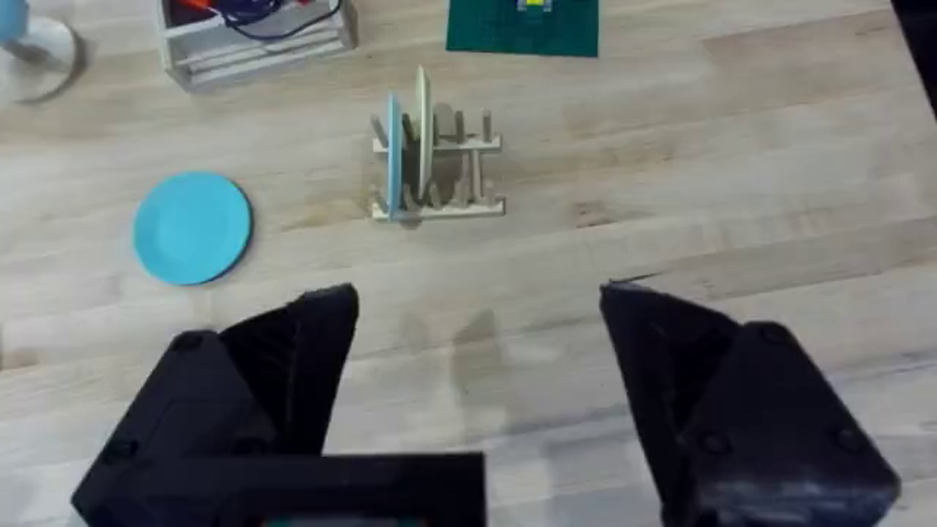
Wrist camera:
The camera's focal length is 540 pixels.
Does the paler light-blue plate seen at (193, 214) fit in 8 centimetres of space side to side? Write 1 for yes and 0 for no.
0
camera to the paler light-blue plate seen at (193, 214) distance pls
About 53.0 centimetres
